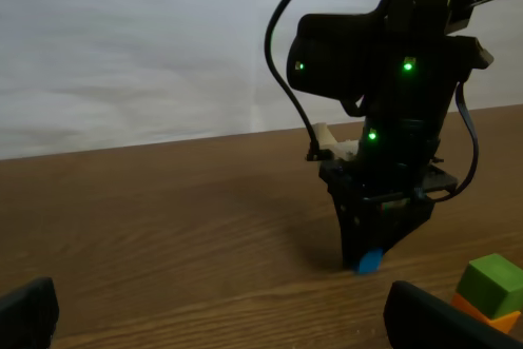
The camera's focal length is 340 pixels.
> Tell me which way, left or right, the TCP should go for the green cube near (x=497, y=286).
right
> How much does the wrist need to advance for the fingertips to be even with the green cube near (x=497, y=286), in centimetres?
11.9 cm
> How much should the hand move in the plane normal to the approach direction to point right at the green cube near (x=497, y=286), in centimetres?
right by 18.8 cm, down by 10.0 cm
